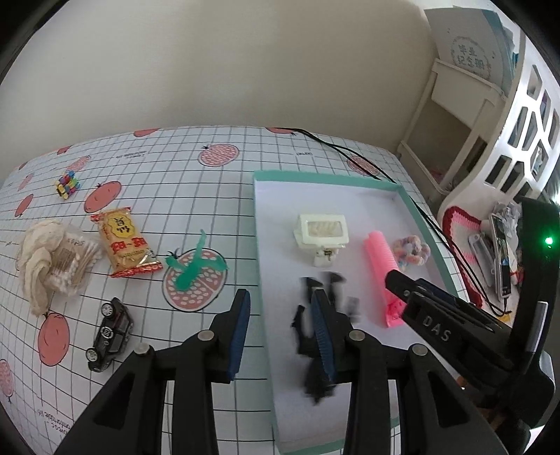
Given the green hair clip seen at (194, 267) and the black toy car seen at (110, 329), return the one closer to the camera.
the black toy car
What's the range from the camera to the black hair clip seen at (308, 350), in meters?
0.169 m
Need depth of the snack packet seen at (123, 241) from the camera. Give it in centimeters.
17.2 cm
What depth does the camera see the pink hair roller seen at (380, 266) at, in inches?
8.2 in
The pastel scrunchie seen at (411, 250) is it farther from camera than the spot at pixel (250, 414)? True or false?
true
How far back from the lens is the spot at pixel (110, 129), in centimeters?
39.0 cm
